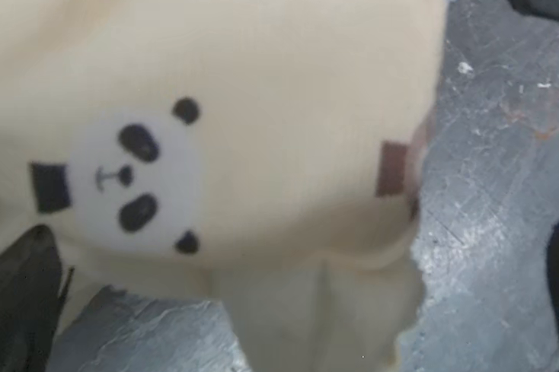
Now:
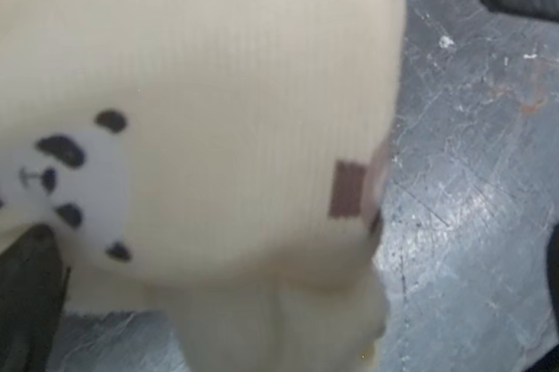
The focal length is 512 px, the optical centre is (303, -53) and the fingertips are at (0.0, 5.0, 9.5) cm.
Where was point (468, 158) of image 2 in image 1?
[484, 180]
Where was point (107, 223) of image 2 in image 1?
[174, 206]
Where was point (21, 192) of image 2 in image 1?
[94, 185]
